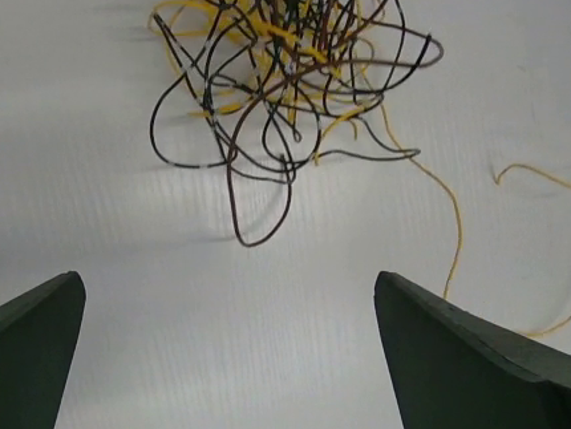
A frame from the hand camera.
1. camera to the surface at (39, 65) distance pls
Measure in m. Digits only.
0.234
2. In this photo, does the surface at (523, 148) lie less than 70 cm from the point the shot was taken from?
yes
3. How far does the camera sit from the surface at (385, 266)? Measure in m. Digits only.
0.295
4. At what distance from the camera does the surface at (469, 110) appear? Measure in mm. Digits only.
308
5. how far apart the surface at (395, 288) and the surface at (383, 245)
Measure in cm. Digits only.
16.0
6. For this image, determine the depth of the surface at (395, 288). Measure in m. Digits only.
0.136
